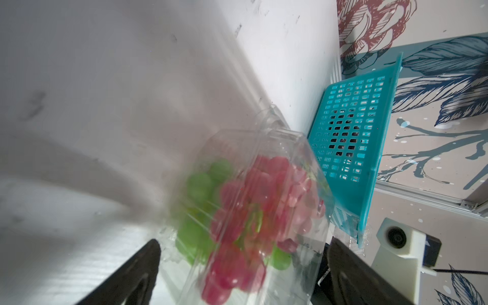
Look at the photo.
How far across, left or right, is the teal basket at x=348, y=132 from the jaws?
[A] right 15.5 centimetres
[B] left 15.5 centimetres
A
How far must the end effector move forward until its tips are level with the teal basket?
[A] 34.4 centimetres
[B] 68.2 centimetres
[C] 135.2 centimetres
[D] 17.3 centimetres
D
